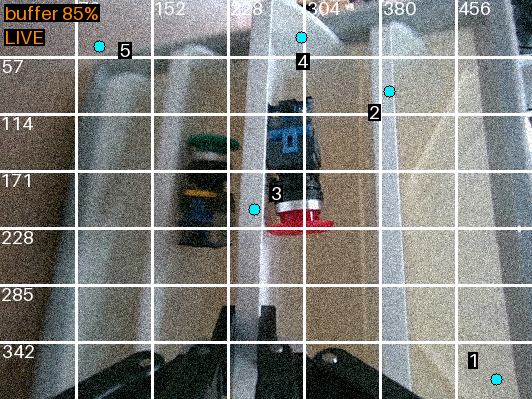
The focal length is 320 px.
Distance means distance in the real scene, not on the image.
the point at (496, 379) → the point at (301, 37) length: 24.3 centimeters
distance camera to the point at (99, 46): 26.4 centimeters
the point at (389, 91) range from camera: 18.1 centimeters
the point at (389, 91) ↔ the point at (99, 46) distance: 23.4 centimeters
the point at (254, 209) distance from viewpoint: 16.1 centimeters
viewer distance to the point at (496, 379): 19.6 centimeters
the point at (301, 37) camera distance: 20.0 centimeters
